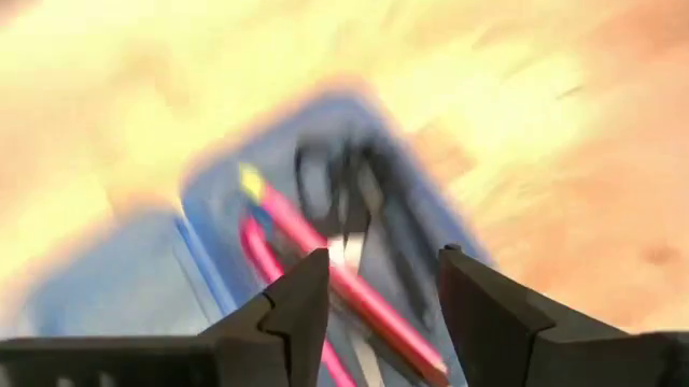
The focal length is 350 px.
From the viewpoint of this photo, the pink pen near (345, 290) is 0.216 m away.
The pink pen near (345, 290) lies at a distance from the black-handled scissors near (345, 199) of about 0.058 m.
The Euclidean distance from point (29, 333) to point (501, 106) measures 0.355 m.
